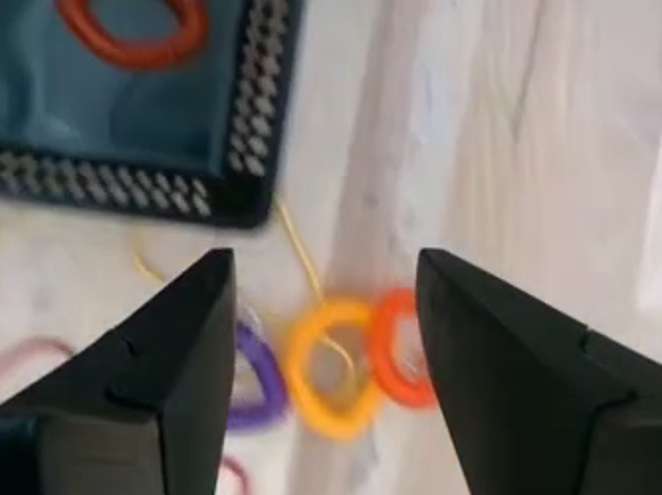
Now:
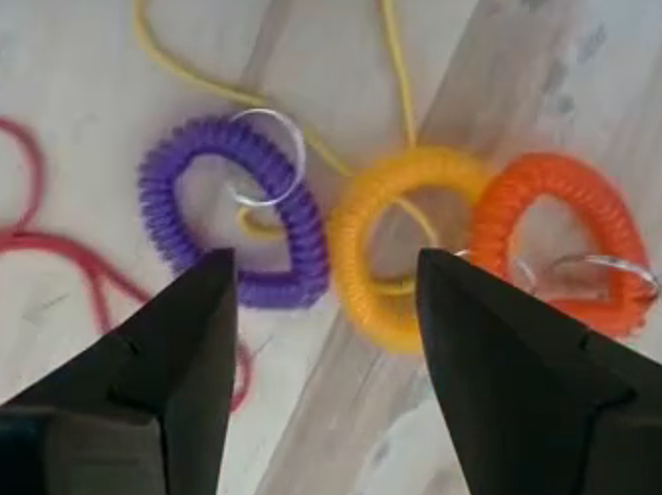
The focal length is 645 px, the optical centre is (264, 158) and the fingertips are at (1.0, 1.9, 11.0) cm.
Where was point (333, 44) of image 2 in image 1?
[263, 258]
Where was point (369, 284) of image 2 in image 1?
[316, 396]
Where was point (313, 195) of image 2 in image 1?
[270, 351]
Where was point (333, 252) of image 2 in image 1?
[289, 381]
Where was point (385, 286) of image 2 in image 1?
[326, 397]
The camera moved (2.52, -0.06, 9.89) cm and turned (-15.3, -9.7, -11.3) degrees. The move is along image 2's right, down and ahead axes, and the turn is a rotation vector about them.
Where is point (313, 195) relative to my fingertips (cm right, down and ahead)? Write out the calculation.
Match in image 1: (270, 351)
Lens distortion: small
Without the rotation = (270, 351) rotated by (15.3, 9.7, 11.3) degrees = (357, 183)
Shift in x = 357 − 313 = 44 px
Pixels from centre = 357 − 264 = 93 px
Depth = (focal length × move right − pixels from centre × move ahead) / shift = (645 × 2.52 − 93 × 9.89) / 44 = (1625.4 − 919.77) / 44 = 705.63 / 44 = 16.0 cm
Right of the camera = (x − centre x) × depth / focal length = (313 − 264) × 16.0 / 645 = 1.2 cm
Down from the camera = (y − centre y) × depth / focal length = (195 − 158) × 16.0 / 645 = 0.9 cm
From the fingertips = (right, down, depth) − fingertips = (1.2, 0.9, 16.0) − (1.0, 1.9, 11.0) = (0.2, -1.0, 5.0) cm
Would the fingertips close on that exact spot? no
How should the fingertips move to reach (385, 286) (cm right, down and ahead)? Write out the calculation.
Match in image 1: (326, 397)
Lens distortion: small
Without the rotation = (326, 397) rotated by (15.3, 9.7, 11.3) degrees = (401, 237)
Shift in y = 237 − 286 = -49 px
Pixels from centre = 237 − 158 = 79 px
Depth = (focal length × move down − pixels from centre × move ahead) / shift = (645 × (-0.06) − 79 × 9.89) / (-49) = (-38.7 − 781.31) / (-49) = -820.01 / (-49) = 16.7 cm
Right of the camera = (x − centre x) × depth / focal length = (385 − 264) × 16.7 / 645 = 3.1 cm
Down from the camera = (y − centre y) × depth / focal length = (286 − 158) × 16.7 / 645 = 3.3 cm
From the fingertips = (right, down, depth) − fingertips = (3.1, 3.3, 16.7) − (1.0, 1.9, 11.0) = (2.1, 1.4, 5.7) cm
Would the fingertips close on that exact spot? no
